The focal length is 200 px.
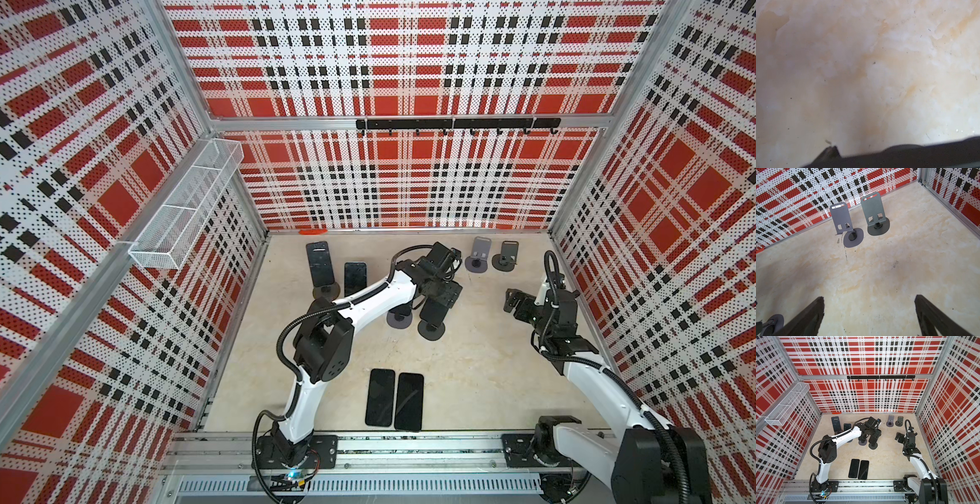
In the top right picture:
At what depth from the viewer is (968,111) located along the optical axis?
20.9 cm

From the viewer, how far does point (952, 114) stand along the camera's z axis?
0.695 feet

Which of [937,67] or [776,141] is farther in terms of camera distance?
[776,141]

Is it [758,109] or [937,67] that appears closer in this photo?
[937,67]

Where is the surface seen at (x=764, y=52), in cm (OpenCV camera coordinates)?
(-10.6, -3.4, 23.4)

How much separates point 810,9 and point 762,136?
13.0 cm

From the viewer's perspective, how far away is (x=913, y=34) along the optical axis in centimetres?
21.5

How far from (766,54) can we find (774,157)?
0.321 feet

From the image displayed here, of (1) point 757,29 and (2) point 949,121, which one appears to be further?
(1) point 757,29

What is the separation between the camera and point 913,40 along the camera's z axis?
215mm

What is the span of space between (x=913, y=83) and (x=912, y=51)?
1.36 inches

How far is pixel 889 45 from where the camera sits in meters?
0.219

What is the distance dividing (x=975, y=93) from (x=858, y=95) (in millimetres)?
130

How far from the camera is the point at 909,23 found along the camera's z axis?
215mm

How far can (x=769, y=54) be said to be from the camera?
23.4 cm

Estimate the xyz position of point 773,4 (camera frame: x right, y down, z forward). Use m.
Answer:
(-0.102, -0.083, 0.233)

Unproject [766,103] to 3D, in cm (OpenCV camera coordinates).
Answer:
(-10.0, 1.5, 23.5)

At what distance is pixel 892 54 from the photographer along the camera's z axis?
0.218 meters

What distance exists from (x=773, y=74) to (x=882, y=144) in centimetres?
13.3

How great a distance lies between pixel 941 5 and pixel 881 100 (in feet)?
0.405

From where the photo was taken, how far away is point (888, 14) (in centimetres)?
21.8
